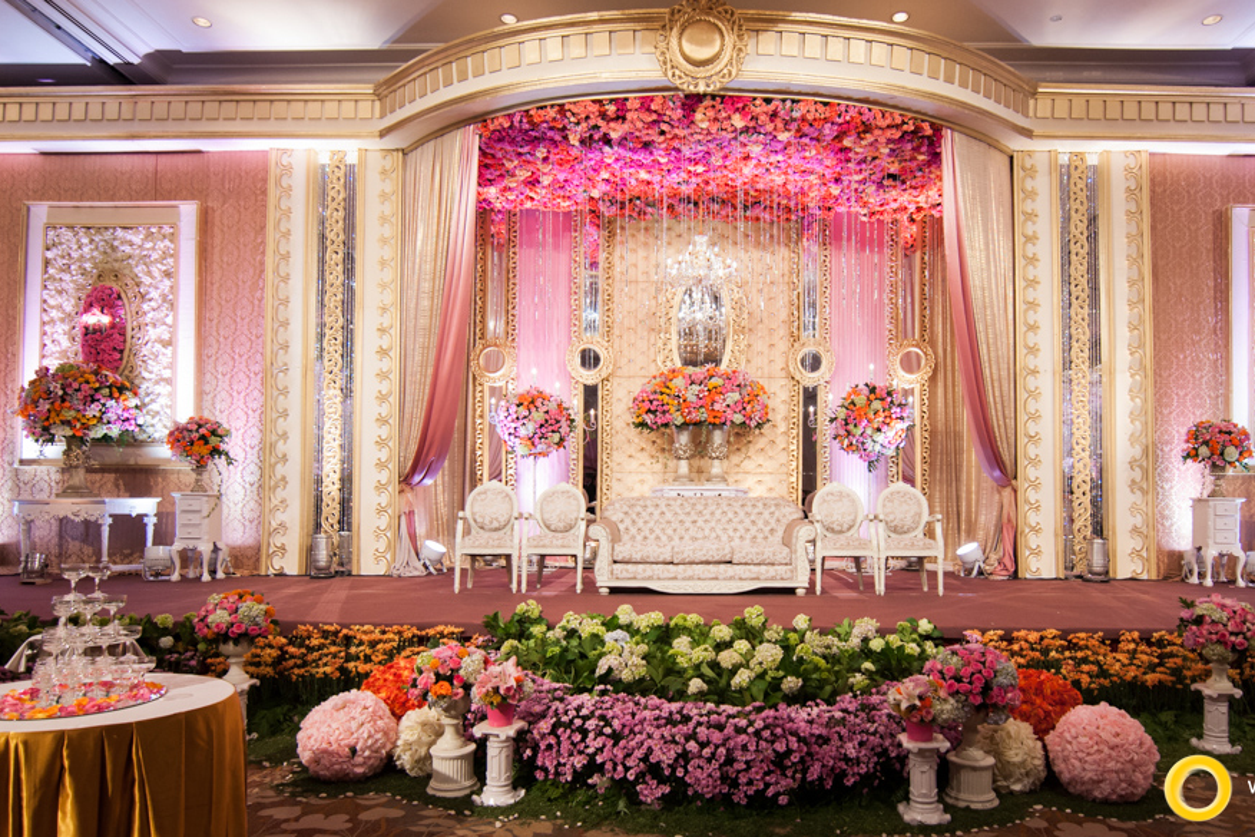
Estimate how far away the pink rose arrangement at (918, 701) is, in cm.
315.4
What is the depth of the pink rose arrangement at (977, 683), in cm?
321.3
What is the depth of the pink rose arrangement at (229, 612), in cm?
409.8
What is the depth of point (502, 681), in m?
3.363
